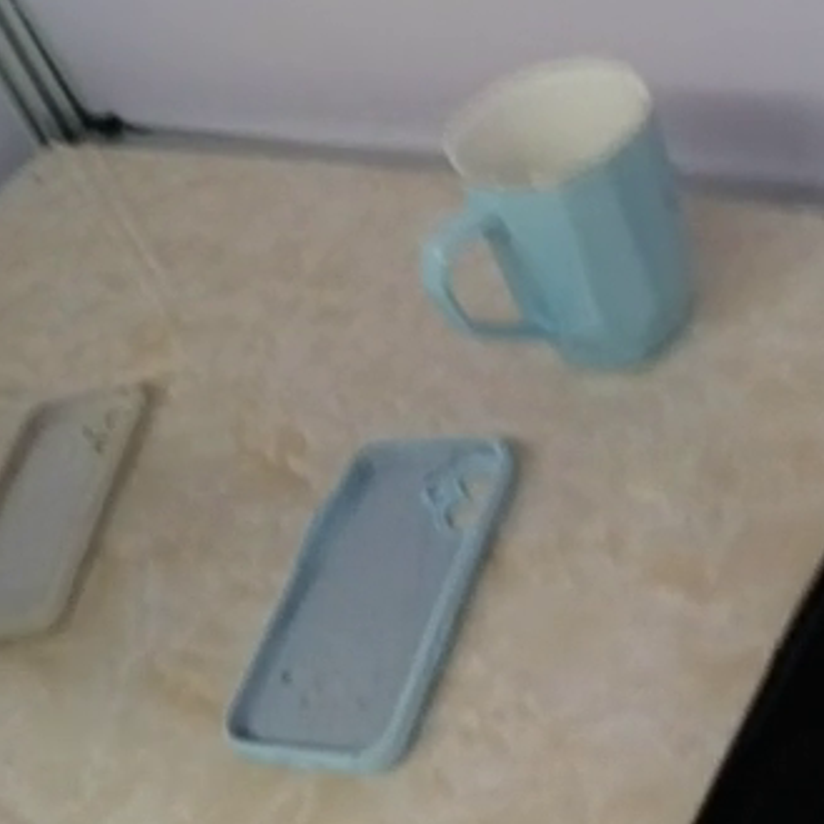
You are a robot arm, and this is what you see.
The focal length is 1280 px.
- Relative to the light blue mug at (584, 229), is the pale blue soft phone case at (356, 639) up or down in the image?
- down
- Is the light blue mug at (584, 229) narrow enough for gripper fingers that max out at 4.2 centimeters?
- no
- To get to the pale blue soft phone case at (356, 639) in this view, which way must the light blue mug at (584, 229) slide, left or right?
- left
